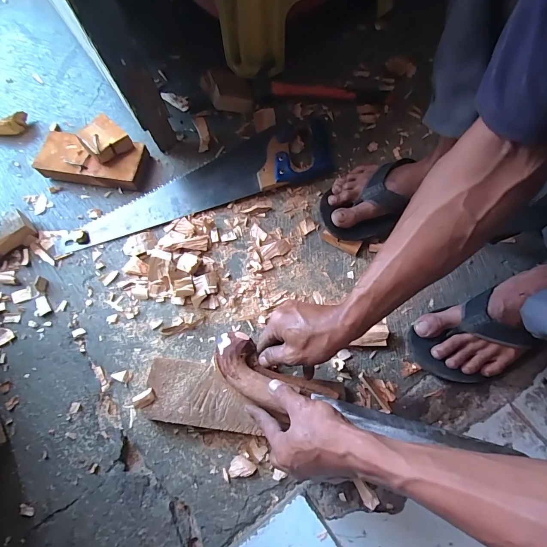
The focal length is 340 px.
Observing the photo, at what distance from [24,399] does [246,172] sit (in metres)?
0.48

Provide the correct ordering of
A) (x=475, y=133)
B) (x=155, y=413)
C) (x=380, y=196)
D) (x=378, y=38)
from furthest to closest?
(x=378, y=38), (x=380, y=196), (x=155, y=413), (x=475, y=133)

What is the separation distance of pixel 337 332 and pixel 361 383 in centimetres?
16.8

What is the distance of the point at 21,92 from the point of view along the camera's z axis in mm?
659

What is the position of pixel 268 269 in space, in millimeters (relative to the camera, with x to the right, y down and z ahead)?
(-9, -6, 550)

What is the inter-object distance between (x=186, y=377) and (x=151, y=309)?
125 mm

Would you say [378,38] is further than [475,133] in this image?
Yes

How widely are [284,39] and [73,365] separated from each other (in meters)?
0.64

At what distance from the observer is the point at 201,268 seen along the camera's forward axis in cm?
54.9

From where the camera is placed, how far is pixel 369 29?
0.69 metres

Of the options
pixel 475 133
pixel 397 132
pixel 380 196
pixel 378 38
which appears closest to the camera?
pixel 475 133

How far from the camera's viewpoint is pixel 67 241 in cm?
56.5

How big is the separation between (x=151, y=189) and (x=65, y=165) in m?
0.15

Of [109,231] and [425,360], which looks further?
[109,231]

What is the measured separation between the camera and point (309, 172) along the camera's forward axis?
0.58 meters

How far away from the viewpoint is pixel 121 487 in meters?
0.46

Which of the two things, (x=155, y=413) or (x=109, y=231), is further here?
(x=109, y=231)

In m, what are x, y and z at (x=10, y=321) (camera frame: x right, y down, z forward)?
(-0.404, 0.074, 0.526)

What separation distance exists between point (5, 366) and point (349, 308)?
0.51 m

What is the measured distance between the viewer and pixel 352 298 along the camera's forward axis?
0.37m

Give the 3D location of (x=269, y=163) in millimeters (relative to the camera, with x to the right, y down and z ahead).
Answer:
(-7, -185, 577)

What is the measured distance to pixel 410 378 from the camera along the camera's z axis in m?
0.50

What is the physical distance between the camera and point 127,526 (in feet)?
1.48
